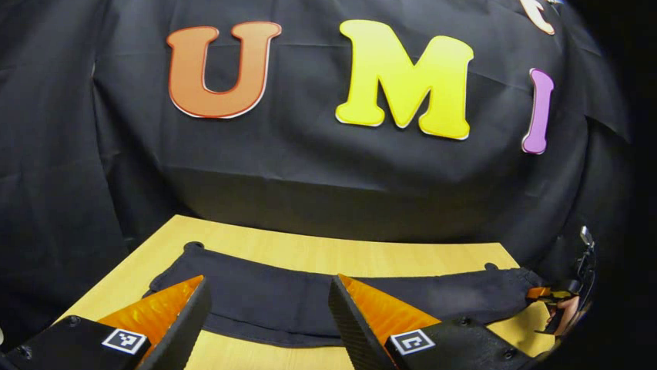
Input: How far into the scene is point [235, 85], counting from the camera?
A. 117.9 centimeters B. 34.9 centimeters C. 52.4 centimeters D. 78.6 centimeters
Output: C
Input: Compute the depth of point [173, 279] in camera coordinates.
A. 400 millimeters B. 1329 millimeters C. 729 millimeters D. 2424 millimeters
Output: A
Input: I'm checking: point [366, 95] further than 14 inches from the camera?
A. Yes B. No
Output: A
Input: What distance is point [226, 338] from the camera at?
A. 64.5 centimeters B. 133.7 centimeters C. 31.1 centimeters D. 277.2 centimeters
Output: C
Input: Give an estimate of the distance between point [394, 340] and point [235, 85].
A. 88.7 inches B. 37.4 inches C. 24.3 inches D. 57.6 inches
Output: C
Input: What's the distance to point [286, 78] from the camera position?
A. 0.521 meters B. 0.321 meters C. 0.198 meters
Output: A
